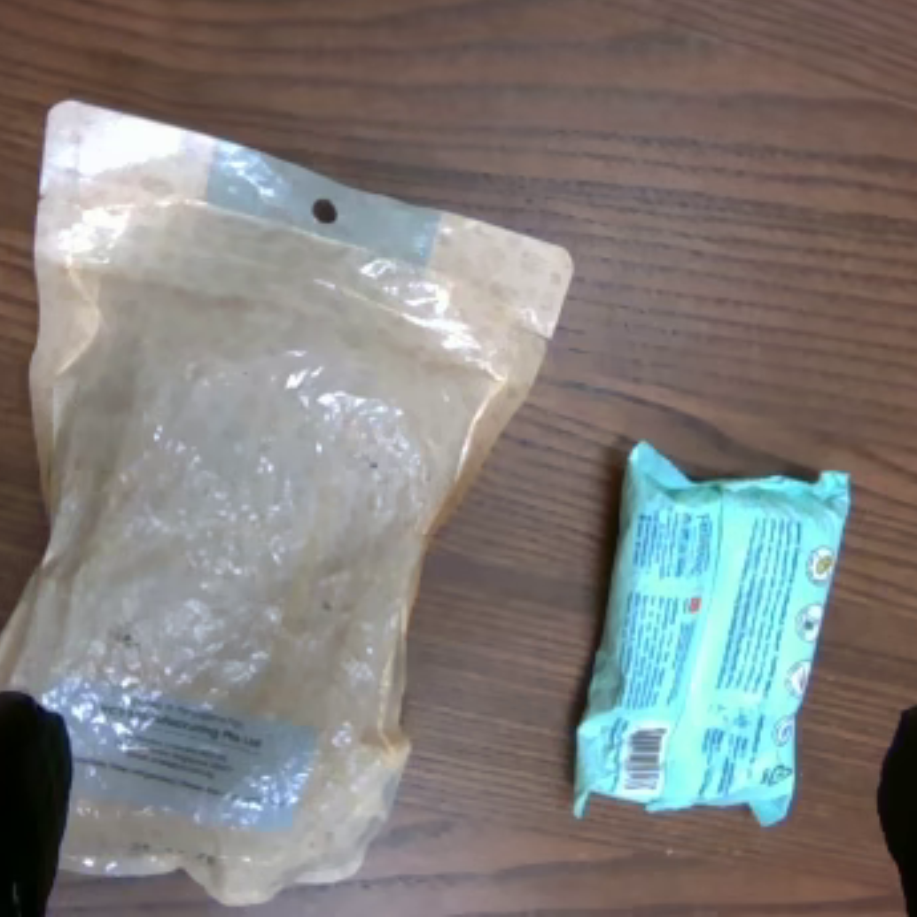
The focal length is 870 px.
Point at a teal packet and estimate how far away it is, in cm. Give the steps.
Position in the image: (732, 543)
Edges: (677, 809), (739, 479)
Apparent span = √((739 − 677)² + (809 − 479)²) = 336 px
Real span ≈ 11.7 cm
Distance = focal length × real span ÷ apparent span = 870 × 11.7 ÷ 336 = 30.3 cm
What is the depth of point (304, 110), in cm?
27.7
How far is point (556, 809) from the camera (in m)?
0.31
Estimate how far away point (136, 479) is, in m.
0.24
